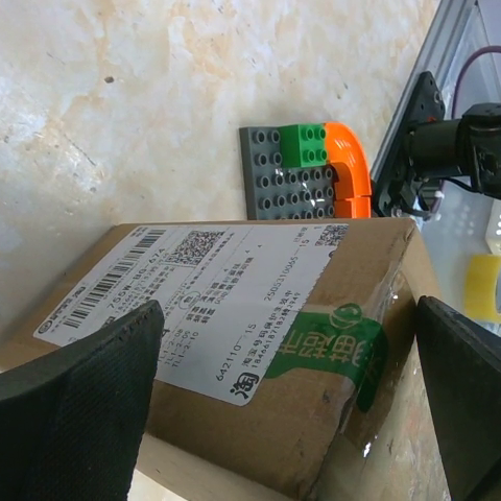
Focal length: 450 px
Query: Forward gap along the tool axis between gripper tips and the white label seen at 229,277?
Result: 2.2cm
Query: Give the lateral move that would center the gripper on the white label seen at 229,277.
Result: Left: 2.4cm
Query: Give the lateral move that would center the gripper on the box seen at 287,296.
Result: Left: 0.1cm
